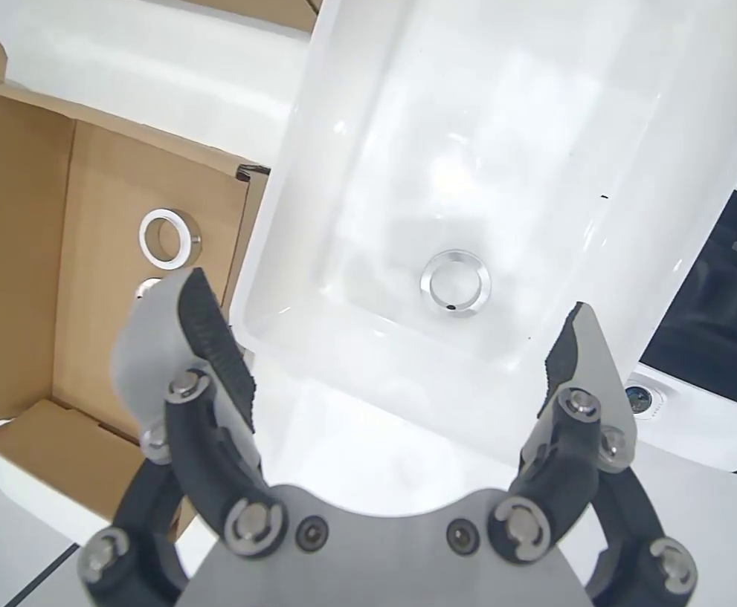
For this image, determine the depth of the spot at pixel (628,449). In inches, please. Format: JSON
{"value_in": 3.1}
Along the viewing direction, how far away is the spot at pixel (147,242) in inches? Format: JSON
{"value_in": 11.7}
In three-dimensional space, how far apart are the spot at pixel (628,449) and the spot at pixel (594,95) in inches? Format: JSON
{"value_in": 9.2}
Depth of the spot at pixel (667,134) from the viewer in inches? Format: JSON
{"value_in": 8.2}
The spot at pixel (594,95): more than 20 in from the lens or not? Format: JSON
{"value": false}
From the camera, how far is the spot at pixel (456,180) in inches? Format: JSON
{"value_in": 9.6}
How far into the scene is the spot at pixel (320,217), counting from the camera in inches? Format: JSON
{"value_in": 10.8}
